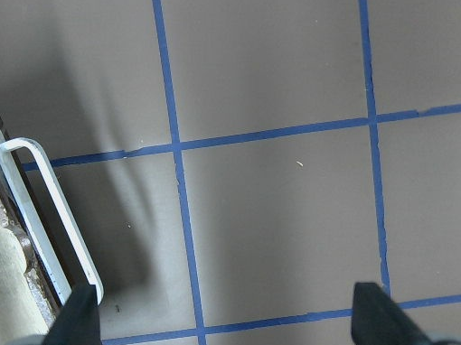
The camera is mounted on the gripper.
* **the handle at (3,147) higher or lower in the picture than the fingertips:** Higher.
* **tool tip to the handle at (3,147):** 278mm.
